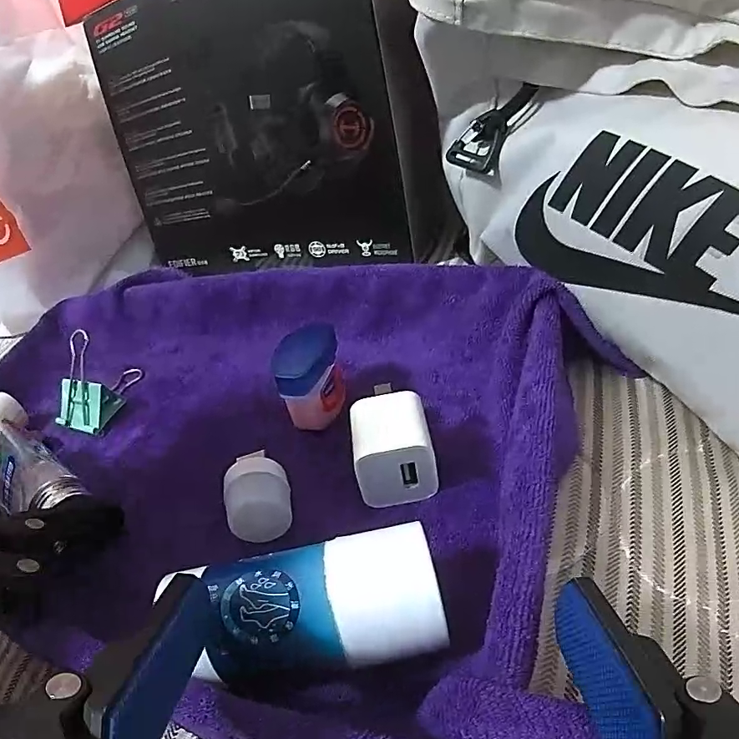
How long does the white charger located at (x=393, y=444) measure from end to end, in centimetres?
4.1
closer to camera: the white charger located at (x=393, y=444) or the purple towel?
purple towel
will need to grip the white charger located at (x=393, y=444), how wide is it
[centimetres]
2.5
